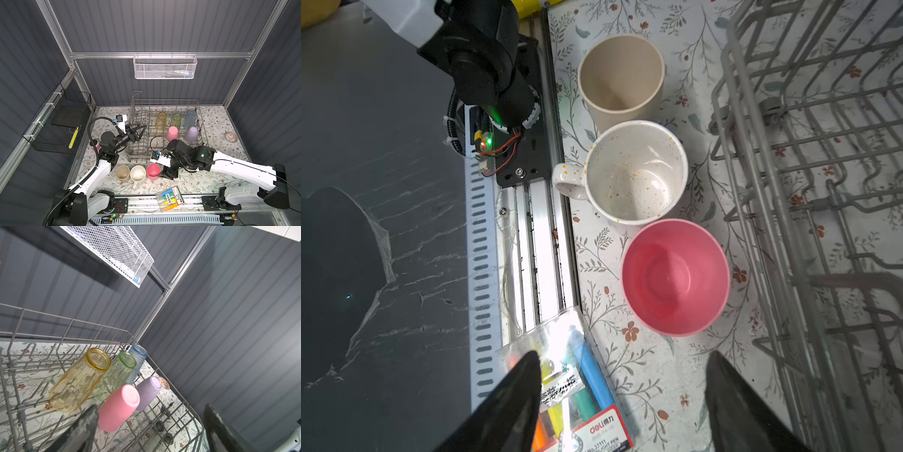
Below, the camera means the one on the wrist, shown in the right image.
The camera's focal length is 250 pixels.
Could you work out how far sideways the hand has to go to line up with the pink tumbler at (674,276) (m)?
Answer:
0.06 metres right
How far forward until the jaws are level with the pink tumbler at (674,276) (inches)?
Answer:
6 inches
